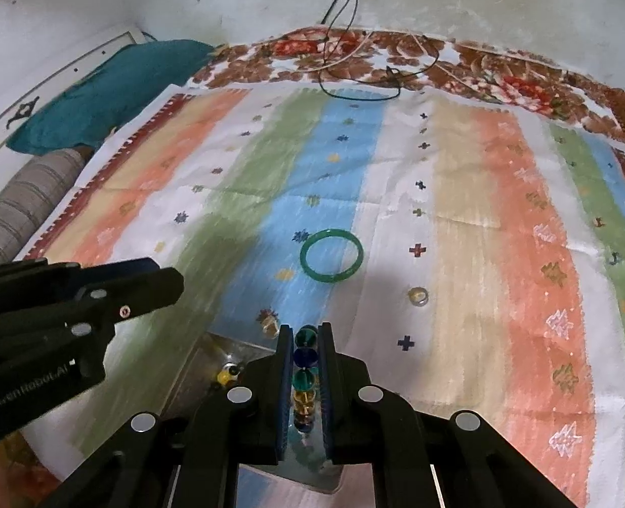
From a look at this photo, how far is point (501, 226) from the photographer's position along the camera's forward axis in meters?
0.356

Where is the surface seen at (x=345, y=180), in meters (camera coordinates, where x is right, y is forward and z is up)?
(0.047, 0.439, 0.106)

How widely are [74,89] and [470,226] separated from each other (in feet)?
3.593

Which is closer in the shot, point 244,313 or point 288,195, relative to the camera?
point 244,313

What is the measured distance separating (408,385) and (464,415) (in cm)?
20.7

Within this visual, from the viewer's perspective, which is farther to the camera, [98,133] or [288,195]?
[98,133]

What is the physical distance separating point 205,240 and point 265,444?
1.189 feet

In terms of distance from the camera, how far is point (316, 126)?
55.2cm

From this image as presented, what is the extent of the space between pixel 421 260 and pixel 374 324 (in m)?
0.096

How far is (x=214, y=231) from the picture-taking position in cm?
40.5

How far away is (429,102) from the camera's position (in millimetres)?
576

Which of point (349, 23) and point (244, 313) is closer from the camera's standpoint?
point (244, 313)

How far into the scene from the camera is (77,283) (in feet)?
0.373

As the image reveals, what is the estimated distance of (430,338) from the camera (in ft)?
0.918

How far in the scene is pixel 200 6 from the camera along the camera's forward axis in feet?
2.655

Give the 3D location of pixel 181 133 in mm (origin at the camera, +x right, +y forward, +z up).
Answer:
(-289, 614, 269)

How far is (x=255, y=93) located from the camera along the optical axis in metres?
0.686
